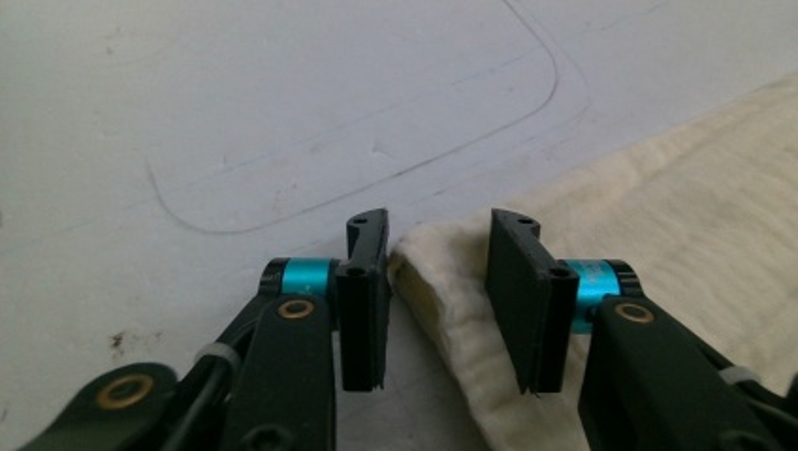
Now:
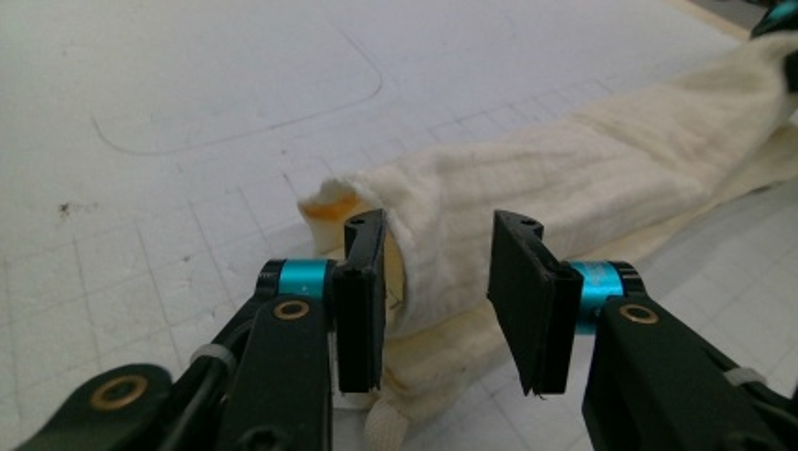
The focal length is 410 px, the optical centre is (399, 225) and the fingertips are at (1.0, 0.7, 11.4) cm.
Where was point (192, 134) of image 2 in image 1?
[284, 192]
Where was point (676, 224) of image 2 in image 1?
out of view
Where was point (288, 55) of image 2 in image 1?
[411, 30]
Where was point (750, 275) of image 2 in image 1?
out of view
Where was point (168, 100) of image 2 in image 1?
[246, 127]
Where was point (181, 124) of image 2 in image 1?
[267, 174]
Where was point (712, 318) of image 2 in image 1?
out of view
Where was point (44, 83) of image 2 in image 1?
[86, 106]
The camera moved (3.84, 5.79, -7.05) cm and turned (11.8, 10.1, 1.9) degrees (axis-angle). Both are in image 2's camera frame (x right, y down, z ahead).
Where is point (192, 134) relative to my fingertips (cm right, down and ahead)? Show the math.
Match in image 1: (284, 192)
Lens distortion: small
Corrected for the turn = (284, 192) rotated by (-11.8, -10.1, -1.9) degrees = (200, 283)
Shift in y = 283 - 134 = 149 px
Pixels from centre = 283 - 225 = 58 px
Depth = (focal length * move down - pixels from centre * move ahead) / shift = (410 * 5.79 - 58 * (-7.05)) / 149 = (2373.9 - (-408.9)) / 149 = 2782.8 / 149 = 18.7 cm
Right of the camera = (x - centre x) * depth / focal length = (192 - 399) * 18.7 / 410 = -9.4 cm
Down from the camera = (y - centre y) * depth / focal length = (134 - 225) * 18.7 / 410 = -4.2 cm
Offset = (right, down, depth) - fingertips = (-9.4, -4.2, 18.7) - (1.0, 0.7, 11.4) = (-10.4, -4.9, 7.3) cm
Would the fingertips close on that exact spot? no
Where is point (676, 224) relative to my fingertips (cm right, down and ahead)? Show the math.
Match in image 1: out of view, so can't triangulate
Depth: about 18.6 cm
Right of the camera = (x - centre x) * depth / focal length = (676 - 399) * 18.6 / 410 = 12.6 cm
Down from the camera = (y - centre y) * depth / focal length = (224 - 225) * 18.6 / 410 = 0.0 cm
Offset = (right, down, depth) - fingertips = (12.6, 0.0, 18.6) - (1.0, 0.7, 11.4) = (11.6, -0.7, 7.2) cm
Would the fingertips close on that exact spot? no
